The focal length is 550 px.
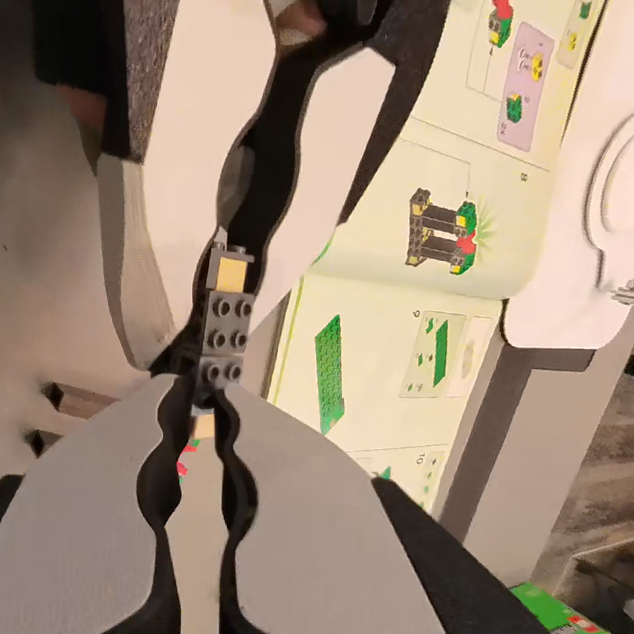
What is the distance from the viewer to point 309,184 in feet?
0.502

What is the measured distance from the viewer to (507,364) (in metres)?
0.429

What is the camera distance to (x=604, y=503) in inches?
100.39

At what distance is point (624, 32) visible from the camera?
40.1 centimetres
